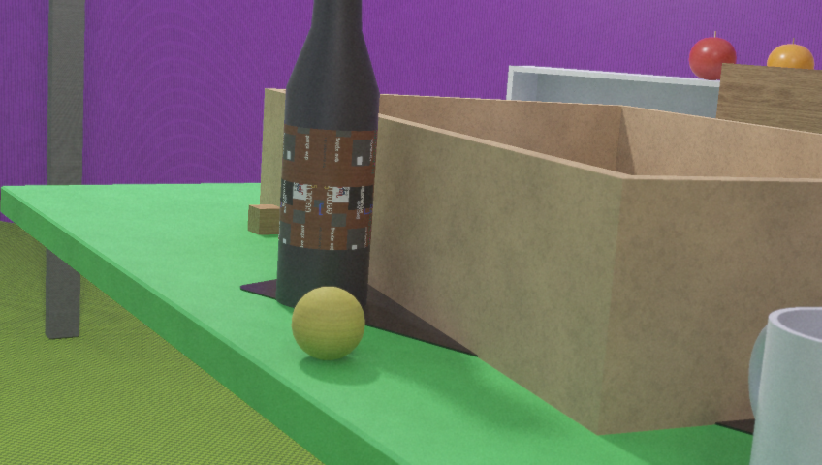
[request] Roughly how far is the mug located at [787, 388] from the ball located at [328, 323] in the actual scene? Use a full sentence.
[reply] The direct distance between the mug located at [787, 388] and the ball located at [328, 323] works out to 251 mm.
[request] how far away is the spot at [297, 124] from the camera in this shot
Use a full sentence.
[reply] In this image, the depth of the spot at [297, 124] is roughly 683 mm.
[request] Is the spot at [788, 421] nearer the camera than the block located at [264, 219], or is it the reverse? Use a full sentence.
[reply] Of the spot at [788, 421] and the block located at [264, 219], the shallower in depth is the spot at [788, 421].
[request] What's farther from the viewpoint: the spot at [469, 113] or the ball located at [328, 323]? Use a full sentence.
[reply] Ranking the spot at [469, 113] and the ball located at [328, 323] by depth, the farther comes out as the spot at [469, 113].
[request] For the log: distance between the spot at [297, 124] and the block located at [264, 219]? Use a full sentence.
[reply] The segment joining the spot at [297, 124] and the block located at [264, 219] has a length of 275 mm.
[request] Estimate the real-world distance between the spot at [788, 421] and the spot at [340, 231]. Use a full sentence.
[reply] The distance from the spot at [788, 421] to the spot at [340, 231] is 346 mm.
